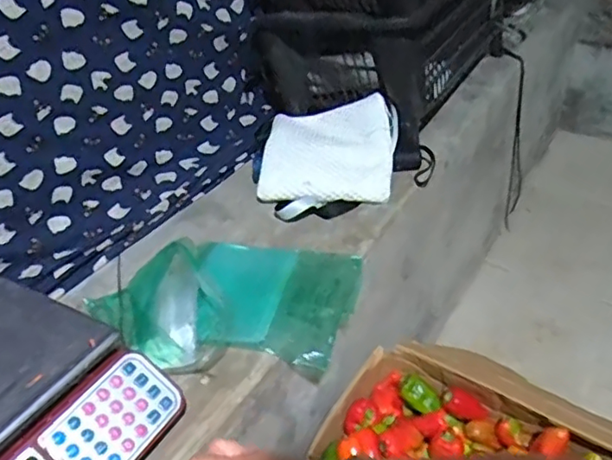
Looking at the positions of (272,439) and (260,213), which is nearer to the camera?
(272,439)

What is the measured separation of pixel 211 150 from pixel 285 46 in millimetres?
241

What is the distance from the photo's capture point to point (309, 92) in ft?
3.769

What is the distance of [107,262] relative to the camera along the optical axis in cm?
91.3

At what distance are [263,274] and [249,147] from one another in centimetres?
40.4

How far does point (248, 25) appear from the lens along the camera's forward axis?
1.126 metres

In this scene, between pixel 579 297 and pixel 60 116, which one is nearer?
pixel 60 116

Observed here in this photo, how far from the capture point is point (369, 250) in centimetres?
88.0

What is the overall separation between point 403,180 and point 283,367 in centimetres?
41.2

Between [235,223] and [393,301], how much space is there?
1.046 feet

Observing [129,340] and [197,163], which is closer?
[129,340]

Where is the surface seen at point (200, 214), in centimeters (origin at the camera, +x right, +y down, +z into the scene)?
(-18.5, -2.8, 102.8)

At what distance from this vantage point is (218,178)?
3.622 feet

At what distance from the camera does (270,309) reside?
78.3cm

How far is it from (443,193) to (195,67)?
21.42 inches

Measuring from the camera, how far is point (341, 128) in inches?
41.06

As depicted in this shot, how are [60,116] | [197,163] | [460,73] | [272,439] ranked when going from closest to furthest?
1. [272,439]
2. [60,116]
3. [197,163]
4. [460,73]

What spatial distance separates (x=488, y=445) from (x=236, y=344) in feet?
1.310

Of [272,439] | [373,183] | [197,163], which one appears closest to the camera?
[272,439]

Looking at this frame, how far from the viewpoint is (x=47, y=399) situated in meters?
0.578

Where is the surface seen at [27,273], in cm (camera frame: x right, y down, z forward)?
(-40.5, 6.3, 84.9)

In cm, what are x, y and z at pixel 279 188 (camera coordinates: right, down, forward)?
(-4.4, -7.1, 98.7)

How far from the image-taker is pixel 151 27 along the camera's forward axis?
0.959 meters
